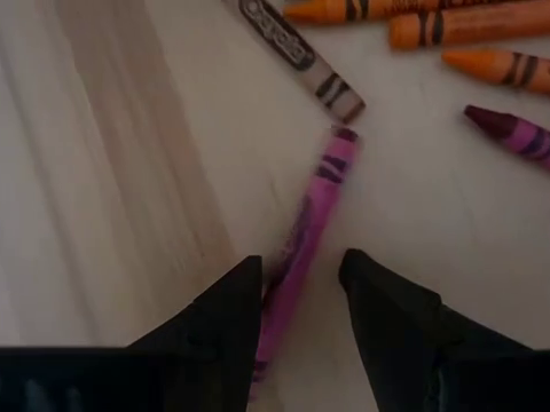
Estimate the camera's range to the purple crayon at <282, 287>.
Estimated at 101 mm.

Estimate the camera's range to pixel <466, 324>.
Estimated at 64 mm.

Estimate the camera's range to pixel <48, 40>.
Estimated at 109 mm.

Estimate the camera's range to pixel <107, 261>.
Estimated at 108 mm.

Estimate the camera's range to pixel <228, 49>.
Estimated at 105 mm.

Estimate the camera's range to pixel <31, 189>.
Estimated at 109 mm.

